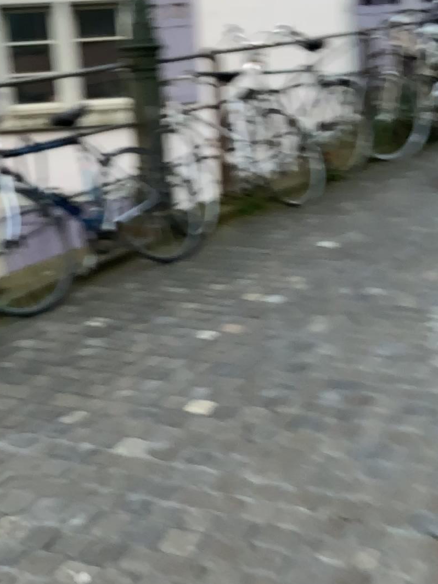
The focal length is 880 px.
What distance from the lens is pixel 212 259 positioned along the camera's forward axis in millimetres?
4878

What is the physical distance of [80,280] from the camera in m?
4.63

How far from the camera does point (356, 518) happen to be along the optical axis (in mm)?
2261

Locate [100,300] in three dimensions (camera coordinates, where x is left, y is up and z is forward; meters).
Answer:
(0.57, -0.04, 4.26)

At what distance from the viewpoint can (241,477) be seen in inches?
98.4

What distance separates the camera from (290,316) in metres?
3.84

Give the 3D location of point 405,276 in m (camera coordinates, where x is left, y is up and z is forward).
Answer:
(-0.90, 0.08, 4.28)

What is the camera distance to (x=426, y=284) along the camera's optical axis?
413 cm

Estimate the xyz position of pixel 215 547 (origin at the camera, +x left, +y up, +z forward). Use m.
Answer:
(0.01, -0.64, 2.17)

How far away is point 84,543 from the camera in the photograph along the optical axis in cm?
220

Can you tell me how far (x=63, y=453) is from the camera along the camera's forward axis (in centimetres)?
270

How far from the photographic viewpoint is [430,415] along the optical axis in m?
2.81
